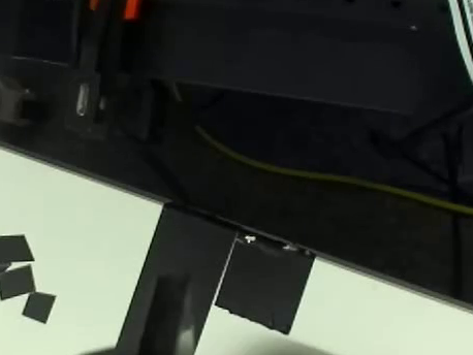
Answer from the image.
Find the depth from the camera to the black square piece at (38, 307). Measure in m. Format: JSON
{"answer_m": 0.493}
